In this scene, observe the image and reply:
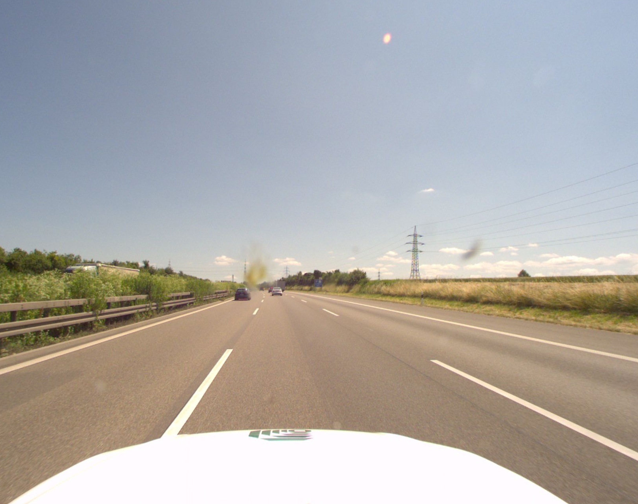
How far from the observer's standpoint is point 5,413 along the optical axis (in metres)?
4.09

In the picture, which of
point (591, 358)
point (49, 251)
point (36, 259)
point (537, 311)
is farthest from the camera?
point (49, 251)

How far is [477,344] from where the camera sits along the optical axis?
394 inches

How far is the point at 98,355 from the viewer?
801 cm

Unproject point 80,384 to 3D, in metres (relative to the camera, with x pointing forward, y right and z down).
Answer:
(5.45, -3.75, 2.05)

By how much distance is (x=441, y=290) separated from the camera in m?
34.0

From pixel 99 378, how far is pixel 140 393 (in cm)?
137

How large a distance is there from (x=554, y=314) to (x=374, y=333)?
11802mm

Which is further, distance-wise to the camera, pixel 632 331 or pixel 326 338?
pixel 632 331

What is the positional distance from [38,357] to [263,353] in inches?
195

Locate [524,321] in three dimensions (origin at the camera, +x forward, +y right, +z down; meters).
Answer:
(16.46, 8.19, 2.85)

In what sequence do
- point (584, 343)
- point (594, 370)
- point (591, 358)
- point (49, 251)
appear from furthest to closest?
point (49, 251)
point (584, 343)
point (591, 358)
point (594, 370)

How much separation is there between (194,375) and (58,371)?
8.48ft

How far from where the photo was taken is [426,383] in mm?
5928

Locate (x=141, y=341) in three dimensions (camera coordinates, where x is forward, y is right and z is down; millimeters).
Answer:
(10242, -5108, 2505)

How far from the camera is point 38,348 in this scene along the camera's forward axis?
7.99 metres

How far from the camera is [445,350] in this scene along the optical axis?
897cm

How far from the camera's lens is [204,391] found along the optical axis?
209 inches

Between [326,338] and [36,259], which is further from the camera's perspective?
[36,259]

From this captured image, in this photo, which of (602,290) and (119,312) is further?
(602,290)

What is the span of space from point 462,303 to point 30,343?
87.8ft

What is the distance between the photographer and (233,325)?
14704 mm

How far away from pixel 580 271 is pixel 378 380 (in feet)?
96.2
